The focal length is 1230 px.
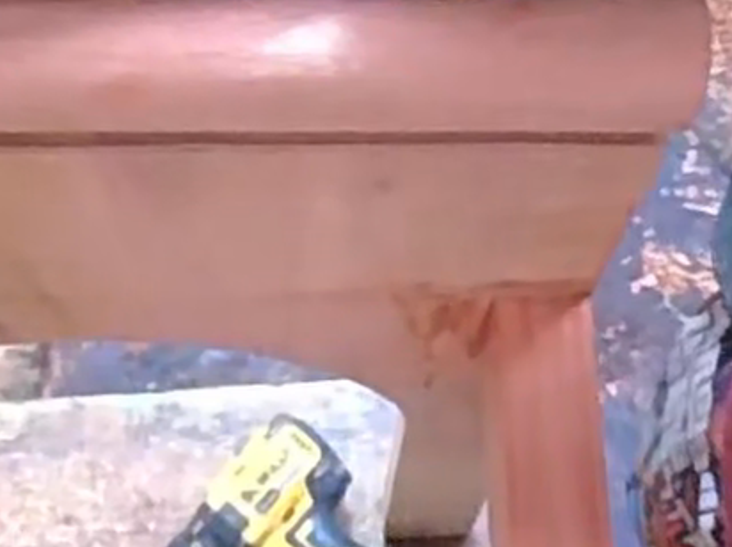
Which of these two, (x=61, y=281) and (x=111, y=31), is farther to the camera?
(x=61, y=281)

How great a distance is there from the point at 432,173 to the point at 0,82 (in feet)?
0.385

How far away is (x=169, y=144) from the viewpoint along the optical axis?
325 mm

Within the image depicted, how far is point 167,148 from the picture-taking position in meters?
0.328

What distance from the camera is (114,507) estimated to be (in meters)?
0.825

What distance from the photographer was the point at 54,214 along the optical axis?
36.2 centimetres

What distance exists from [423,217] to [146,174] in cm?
8.4

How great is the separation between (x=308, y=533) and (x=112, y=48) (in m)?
0.518

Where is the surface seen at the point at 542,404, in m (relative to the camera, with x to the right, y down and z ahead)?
(0.058, 0.043, 0.407)

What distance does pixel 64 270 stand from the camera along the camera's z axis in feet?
1.321

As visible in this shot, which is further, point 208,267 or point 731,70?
point 731,70

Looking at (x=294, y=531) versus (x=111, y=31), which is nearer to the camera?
(x=111, y=31)

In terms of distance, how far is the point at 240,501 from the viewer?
0.769 metres

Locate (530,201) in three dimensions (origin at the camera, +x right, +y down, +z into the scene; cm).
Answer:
(4.8, -2.1, 36.2)

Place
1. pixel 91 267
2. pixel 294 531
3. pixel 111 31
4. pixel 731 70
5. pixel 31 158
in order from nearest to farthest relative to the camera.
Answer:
1. pixel 111 31
2. pixel 31 158
3. pixel 91 267
4. pixel 294 531
5. pixel 731 70

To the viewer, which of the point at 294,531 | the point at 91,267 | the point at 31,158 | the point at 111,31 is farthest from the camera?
the point at 294,531

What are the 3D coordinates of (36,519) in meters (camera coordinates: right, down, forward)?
(-0.221, 0.165, 0.819)

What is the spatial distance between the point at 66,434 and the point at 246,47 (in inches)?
23.21

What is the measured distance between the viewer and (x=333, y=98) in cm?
30.9

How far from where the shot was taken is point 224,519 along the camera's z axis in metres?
0.766

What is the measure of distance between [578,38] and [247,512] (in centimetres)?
52.4

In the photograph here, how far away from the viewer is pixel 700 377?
2.024 ft

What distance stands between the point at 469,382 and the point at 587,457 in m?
0.115
